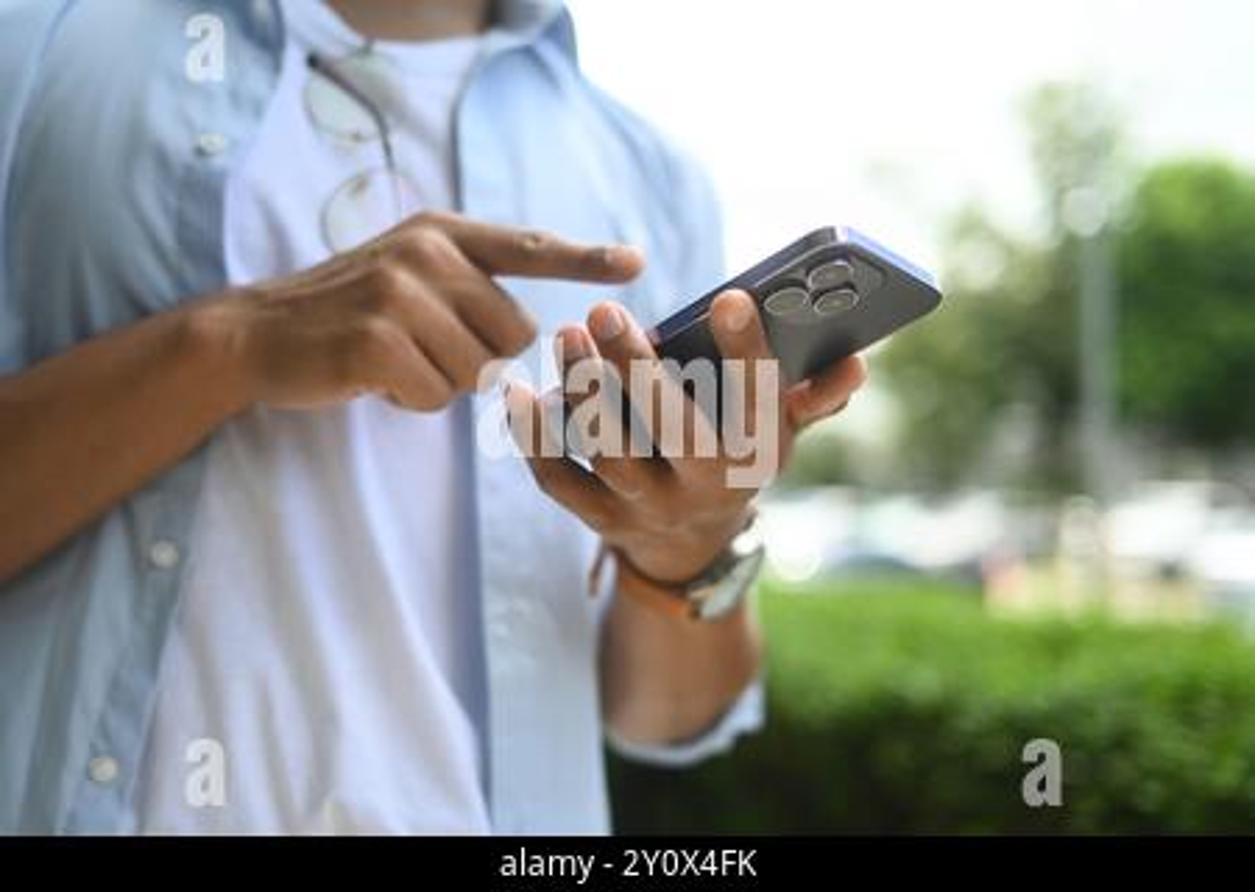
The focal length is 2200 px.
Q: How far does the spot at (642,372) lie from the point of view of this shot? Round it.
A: Approximately 33 inches.
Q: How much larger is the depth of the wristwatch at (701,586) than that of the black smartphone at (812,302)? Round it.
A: Approximately 7 inches.
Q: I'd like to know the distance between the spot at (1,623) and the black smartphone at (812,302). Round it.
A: Approximately 14 inches.
